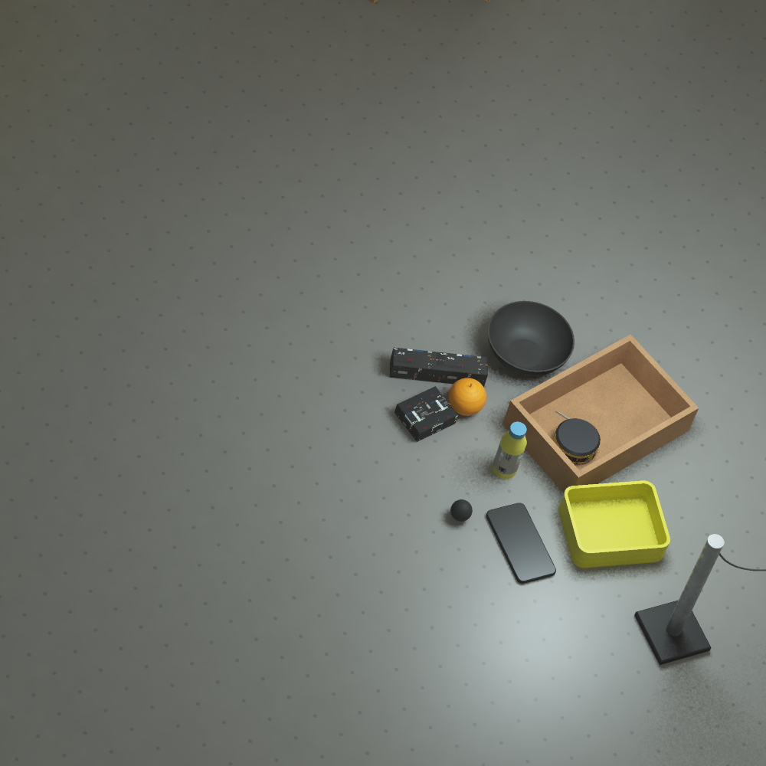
* **object width the bowl:** 0.16 meters
* **breadth of the bin:** 0.19 meters
